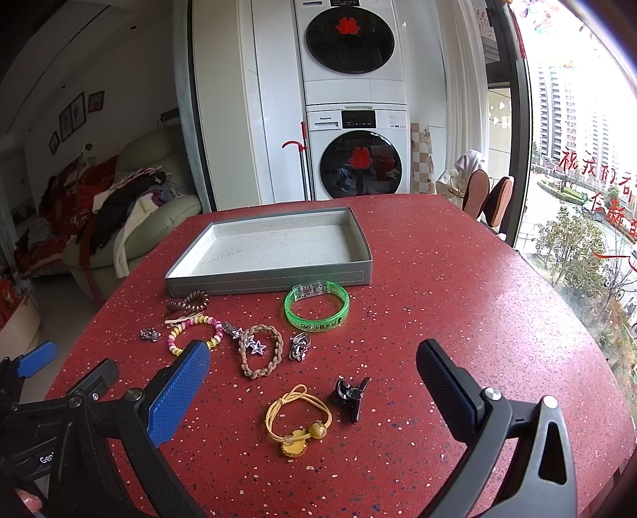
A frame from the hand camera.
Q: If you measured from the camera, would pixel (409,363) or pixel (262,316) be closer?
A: Pixel (409,363)
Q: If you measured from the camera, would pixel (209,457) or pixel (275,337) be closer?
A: Pixel (209,457)
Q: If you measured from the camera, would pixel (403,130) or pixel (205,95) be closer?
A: Pixel (205,95)
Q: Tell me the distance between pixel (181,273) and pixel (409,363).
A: 345 millimeters
